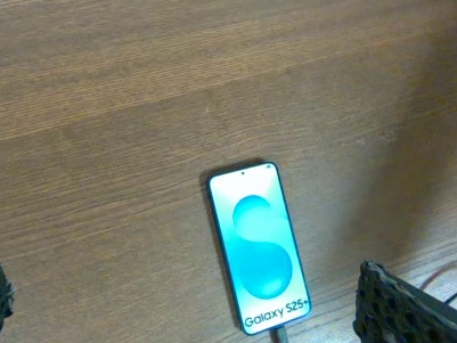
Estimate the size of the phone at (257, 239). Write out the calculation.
Physical size ≈ 15.6 cm
Edges: (240, 170), (278, 324)
Apparent size = sqrt((278 - 240)^2 + (324 - 170)^2) = 159 px
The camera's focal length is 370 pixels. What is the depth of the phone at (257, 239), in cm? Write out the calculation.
Depth = focal length * physical size / apparent size = 370 * 15.6 / 159 = 36.3 cm
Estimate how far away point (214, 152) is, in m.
0.374
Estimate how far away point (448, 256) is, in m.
0.427
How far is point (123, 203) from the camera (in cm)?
34.7
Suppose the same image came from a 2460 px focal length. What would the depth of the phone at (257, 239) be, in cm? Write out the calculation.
Depth = focal length * physical size / apparent size = 2460 * 15.6 / 159 = 241.4 cm
